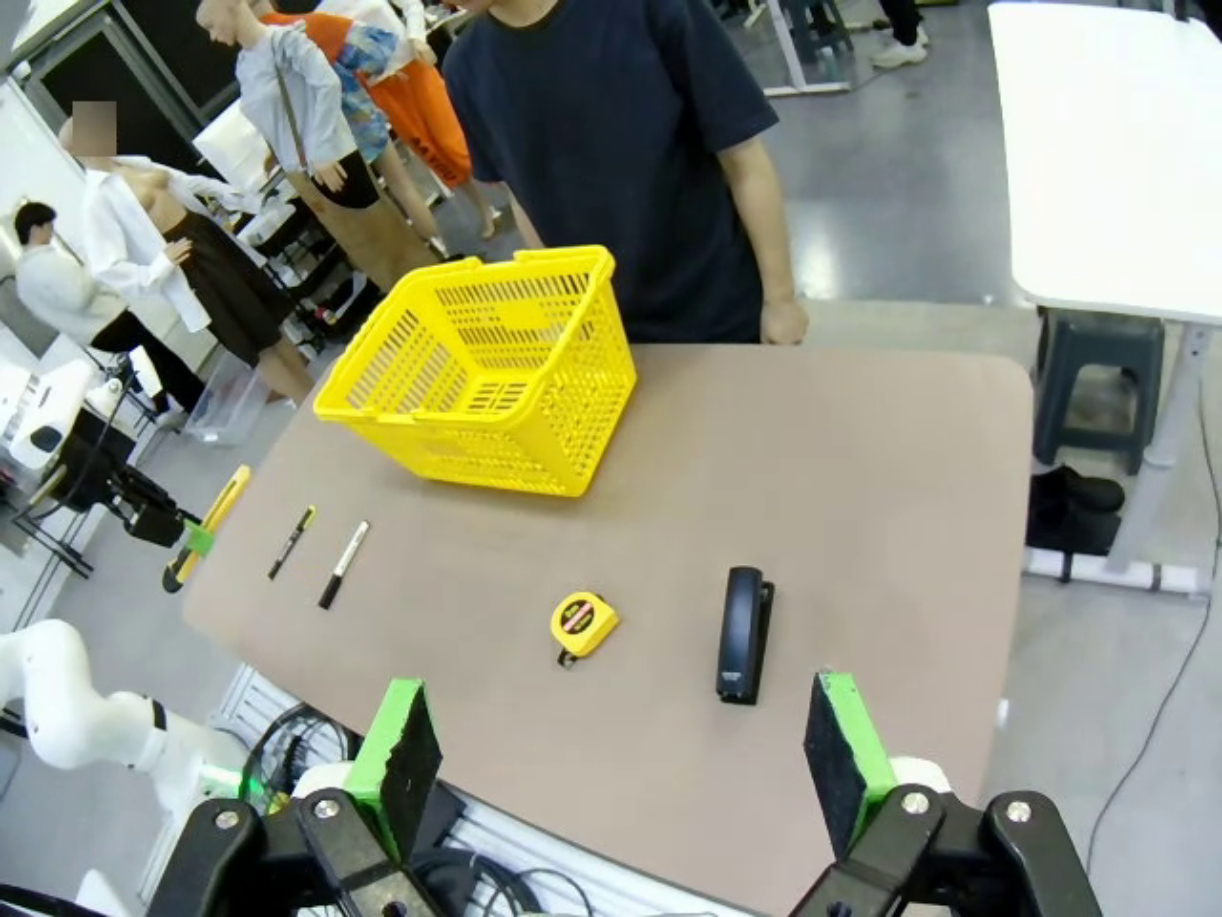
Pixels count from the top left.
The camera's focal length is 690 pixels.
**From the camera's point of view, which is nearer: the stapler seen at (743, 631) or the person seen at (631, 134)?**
stapler

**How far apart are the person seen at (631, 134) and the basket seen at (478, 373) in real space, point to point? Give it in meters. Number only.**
0.407

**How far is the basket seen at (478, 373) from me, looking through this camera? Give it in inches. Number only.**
39.5

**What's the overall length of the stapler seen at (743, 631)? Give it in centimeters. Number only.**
12.0

